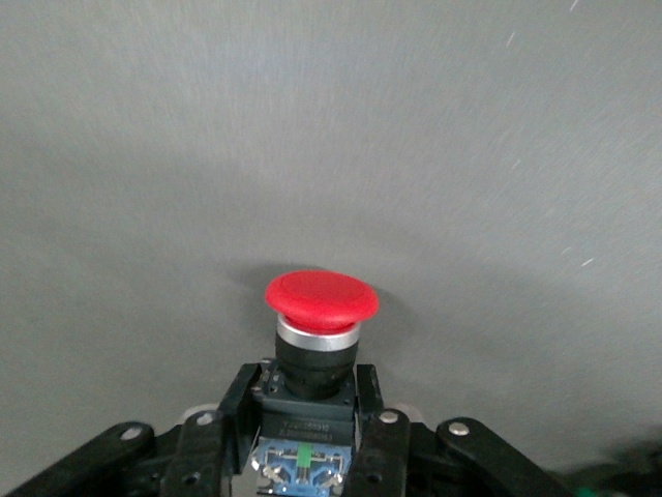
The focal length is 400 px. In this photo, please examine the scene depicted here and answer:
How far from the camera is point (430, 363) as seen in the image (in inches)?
6.80

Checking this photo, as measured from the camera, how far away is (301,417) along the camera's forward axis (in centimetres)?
14.4

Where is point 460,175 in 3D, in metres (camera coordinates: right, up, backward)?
(0.050, 0.031, -0.158)

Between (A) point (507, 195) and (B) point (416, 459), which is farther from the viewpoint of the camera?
(A) point (507, 195)

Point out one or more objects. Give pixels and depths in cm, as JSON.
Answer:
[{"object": "red button", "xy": [321, 299], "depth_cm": 14.3}]

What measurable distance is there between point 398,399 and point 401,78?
0.13m

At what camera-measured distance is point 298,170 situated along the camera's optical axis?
16.1cm

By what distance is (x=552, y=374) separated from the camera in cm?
17.1

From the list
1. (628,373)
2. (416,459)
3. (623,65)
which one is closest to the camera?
(416,459)

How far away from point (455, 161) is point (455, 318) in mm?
65

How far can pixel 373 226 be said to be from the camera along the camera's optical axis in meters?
0.16

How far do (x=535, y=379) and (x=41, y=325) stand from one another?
22.0 cm

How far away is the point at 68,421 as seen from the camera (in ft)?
0.61

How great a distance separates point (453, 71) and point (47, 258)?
18.6 centimetres

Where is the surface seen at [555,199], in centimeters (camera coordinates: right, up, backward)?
(8.8, 2.1, -15.8)

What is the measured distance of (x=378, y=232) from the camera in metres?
0.16

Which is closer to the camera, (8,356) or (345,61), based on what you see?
(345,61)

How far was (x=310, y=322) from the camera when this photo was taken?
0.14 metres
